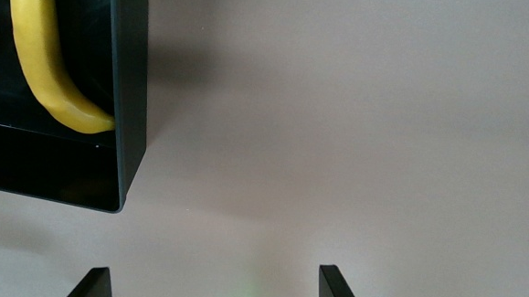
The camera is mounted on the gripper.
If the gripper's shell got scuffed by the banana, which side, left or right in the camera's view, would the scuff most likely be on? left
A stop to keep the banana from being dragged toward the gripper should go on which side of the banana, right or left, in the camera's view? right
